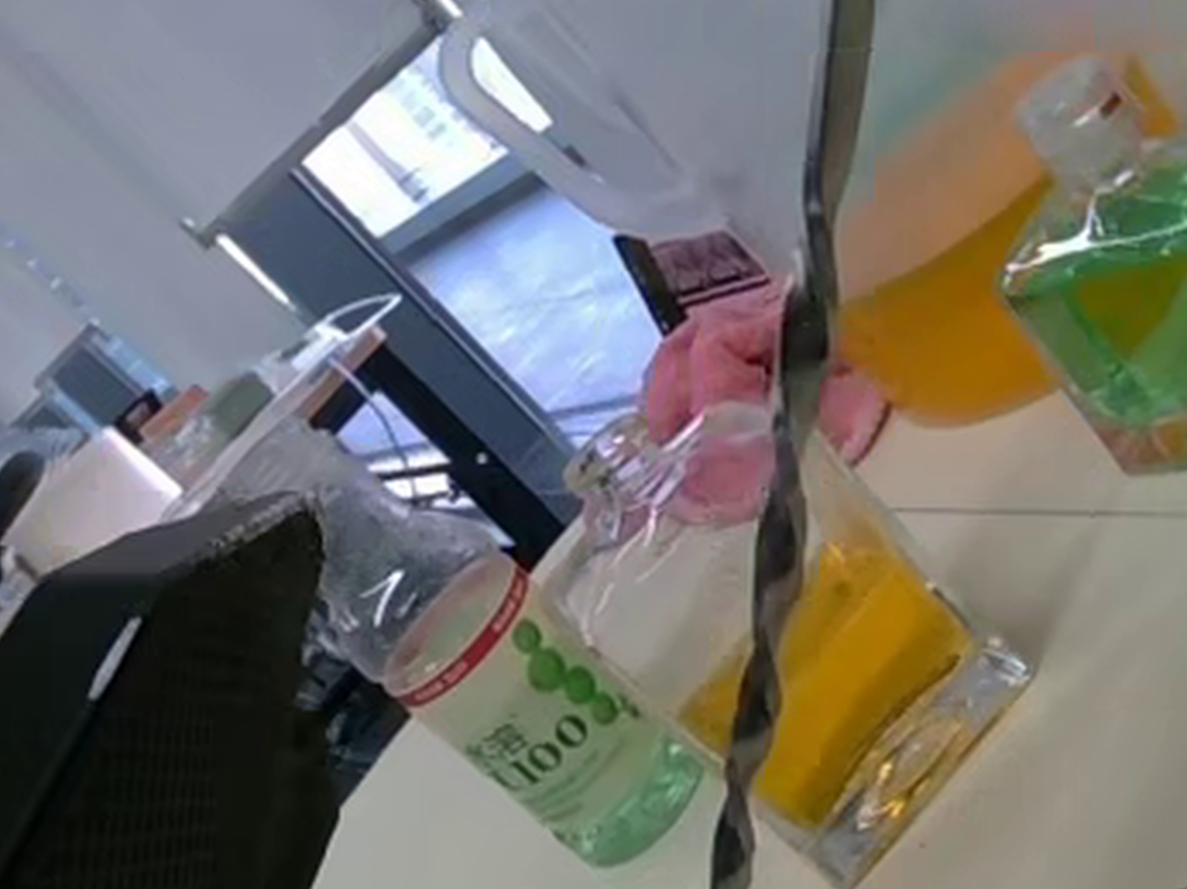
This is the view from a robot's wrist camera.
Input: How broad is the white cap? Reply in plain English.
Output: To fit around the white cap, the fingers should spread 3.0 cm.
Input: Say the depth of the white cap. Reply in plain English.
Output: From the viewpoint of this photo, the white cap is 39.0 cm away.
